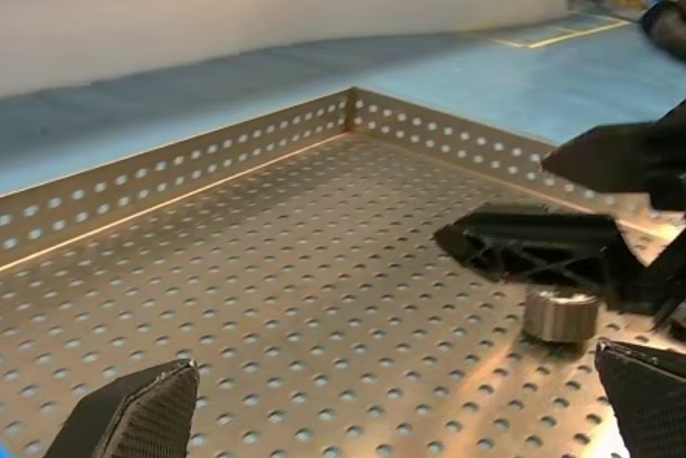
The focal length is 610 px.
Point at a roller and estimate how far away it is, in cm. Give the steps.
Pixel: (561, 312)
Opposite edges: (526, 313), (596, 324)
Apparent span = √((596 − 526)² + (324 − 313)²) = 71 px
Actual span ≈ 3.4 cm
Distance from the camera = focal length × actual span ÷ apparent span = 610 × 3.4 ÷ 71 = 29.2 cm
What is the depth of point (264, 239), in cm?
37.4
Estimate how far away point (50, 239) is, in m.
0.34
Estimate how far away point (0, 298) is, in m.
0.31
